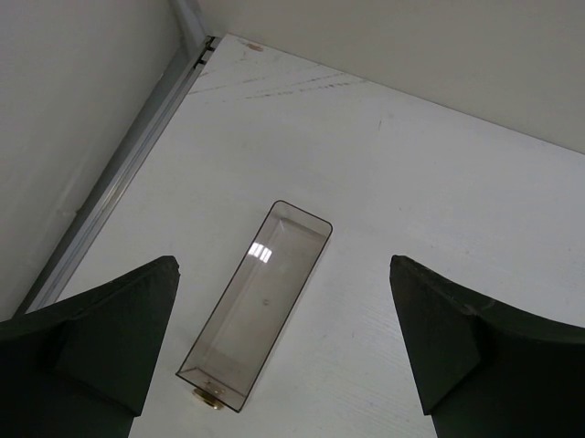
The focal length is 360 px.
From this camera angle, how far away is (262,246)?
47.7cm

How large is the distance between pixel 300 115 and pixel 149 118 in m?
0.271

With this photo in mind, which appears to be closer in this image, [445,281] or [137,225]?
[445,281]

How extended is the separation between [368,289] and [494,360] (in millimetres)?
388

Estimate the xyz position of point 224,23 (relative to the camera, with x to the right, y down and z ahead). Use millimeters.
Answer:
(-114, -324, 571)

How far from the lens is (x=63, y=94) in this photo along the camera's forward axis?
0.467 m

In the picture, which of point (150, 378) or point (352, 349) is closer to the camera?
point (150, 378)

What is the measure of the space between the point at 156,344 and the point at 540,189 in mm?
528

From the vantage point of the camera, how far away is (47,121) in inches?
18.14

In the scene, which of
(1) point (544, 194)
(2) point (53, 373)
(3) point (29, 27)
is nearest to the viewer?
(2) point (53, 373)

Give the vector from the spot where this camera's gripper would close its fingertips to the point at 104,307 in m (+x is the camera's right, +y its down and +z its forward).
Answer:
(-0.045, 0.006, -0.054)

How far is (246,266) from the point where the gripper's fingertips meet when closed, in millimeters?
328

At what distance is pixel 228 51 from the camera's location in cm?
57.9

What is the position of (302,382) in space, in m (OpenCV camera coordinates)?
(0.008, 0.189, 0.423)

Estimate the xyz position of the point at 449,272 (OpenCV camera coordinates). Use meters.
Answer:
(0.196, 0.062, 0.454)

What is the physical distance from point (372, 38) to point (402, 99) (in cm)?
10.5

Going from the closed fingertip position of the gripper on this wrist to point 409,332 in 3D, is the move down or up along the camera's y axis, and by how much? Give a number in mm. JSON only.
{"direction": "down", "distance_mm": 22}

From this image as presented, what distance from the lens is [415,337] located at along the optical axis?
0.394 feet

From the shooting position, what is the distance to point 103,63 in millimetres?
511

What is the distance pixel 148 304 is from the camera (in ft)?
0.402

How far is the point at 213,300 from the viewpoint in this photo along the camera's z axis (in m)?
0.458

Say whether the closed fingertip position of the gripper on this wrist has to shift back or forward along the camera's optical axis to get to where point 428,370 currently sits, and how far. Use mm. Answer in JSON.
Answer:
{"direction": "back", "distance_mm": 40}

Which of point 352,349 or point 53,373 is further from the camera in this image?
point 352,349

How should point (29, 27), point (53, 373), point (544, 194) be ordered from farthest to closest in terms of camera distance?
point (544, 194) > point (29, 27) > point (53, 373)

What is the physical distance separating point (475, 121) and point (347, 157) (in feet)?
0.642

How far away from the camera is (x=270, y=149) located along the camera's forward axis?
20.50 inches

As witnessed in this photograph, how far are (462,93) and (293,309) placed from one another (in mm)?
373
